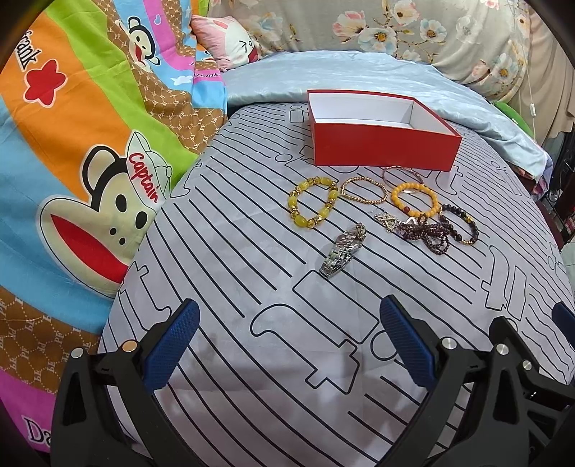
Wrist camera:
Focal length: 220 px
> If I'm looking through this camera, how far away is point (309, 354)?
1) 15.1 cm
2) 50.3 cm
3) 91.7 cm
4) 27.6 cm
1
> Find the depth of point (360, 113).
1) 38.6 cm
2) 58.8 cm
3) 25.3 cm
1
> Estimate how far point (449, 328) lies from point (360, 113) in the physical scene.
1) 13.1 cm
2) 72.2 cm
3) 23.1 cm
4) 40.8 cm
4
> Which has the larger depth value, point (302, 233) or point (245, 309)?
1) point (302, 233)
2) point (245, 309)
1
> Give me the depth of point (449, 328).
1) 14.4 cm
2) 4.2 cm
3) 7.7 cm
1
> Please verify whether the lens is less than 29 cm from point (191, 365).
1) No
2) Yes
2
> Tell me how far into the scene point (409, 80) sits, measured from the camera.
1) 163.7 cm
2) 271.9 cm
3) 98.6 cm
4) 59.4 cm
4
